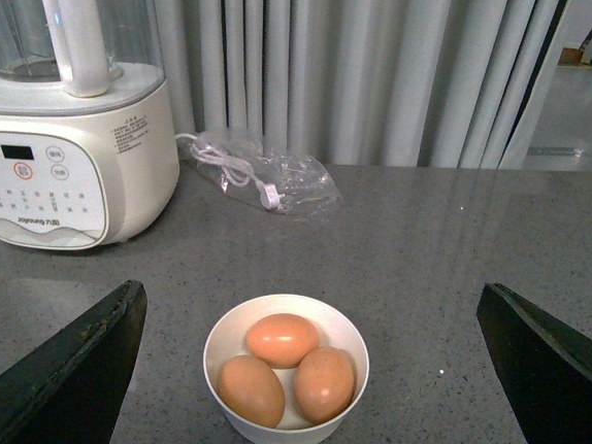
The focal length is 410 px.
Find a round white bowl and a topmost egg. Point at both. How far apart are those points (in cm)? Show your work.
Round white bowl: pixel (226, 341), depth ≈ 32.0 cm
Topmost egg: pixel (282, 338), depth ≈ 31.4 cm
Offset in the image plane ≈ 4.3 cm
Depth offset = 32.0 - 31.4 = 0.6 cm
Distance = sqrt(offset in the image plane^2 + depth offset^2) = sqrt(4.3^2 + 0.6^2) = 4.3 cm
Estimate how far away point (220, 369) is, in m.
0.301
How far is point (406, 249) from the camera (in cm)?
47.9
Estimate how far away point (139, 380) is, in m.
0.325
